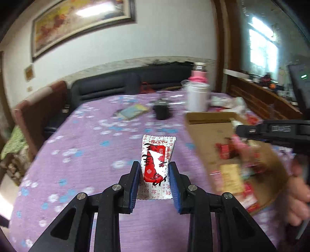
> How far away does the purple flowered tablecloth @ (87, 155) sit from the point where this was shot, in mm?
277mm
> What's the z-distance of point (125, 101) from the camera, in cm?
55.5cm
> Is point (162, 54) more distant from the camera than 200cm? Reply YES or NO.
NO
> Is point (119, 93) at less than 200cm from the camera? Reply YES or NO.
YES
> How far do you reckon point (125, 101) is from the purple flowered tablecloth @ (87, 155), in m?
0.352m
